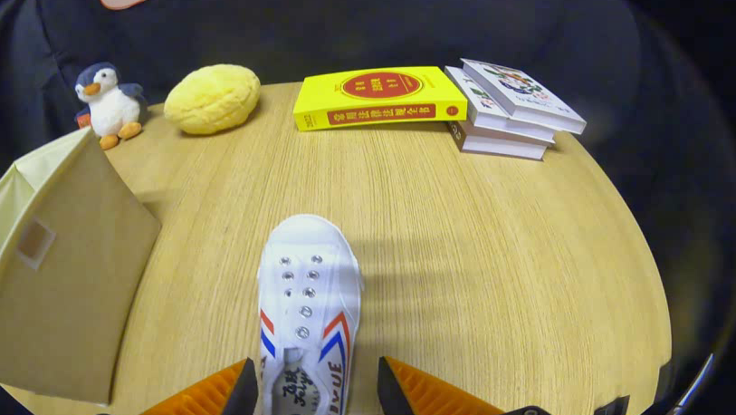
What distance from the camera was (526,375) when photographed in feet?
0.671

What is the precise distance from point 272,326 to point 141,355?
0.565ft

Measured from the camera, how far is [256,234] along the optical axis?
0.307 metres

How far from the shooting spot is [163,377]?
0.180 meters

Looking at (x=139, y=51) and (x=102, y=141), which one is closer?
(x=102, y=141)

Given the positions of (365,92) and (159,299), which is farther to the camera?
(365,92)

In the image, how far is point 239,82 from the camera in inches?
15.72

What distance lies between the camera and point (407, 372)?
12.1 centimetres

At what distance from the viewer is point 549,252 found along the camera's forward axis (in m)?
0.307

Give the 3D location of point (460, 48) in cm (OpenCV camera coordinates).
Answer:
(22.8, -41.8, 56.3)

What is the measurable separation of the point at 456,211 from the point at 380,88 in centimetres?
25.6

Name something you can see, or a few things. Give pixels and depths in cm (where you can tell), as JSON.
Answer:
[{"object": "yellow bun-shaped cushion", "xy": [213, 99], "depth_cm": 38.1}, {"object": "white canvas shoe", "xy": [305, 318], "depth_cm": 17.9}, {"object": "plush penguin", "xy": [111, 104], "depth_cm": 39.1}, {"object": "wooden table", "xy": [493, 269], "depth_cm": 28.7}, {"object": "beige fabric storage box", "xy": [54, 278]}, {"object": "yellow book", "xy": [377, 97], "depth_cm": 41.8}]

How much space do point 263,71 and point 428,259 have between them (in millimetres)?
628

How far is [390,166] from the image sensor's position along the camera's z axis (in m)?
0.387

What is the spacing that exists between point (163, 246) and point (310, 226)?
0.629 ft

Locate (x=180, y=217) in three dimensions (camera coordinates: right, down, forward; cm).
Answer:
(-23.1, 0.9, 31.8)

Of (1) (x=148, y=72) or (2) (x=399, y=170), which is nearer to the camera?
(2) (x=399, y=170)

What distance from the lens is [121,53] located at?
1.673 ft
